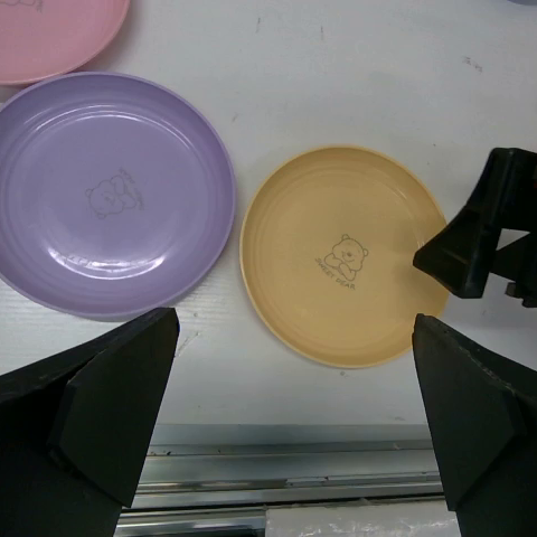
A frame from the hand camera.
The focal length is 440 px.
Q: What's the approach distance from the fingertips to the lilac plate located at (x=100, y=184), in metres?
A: 0.200 m
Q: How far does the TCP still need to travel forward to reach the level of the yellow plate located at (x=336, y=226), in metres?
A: 0.210 m
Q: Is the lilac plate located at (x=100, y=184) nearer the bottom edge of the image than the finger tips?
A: no
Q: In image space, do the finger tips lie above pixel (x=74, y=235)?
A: no
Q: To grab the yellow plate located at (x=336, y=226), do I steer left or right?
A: right
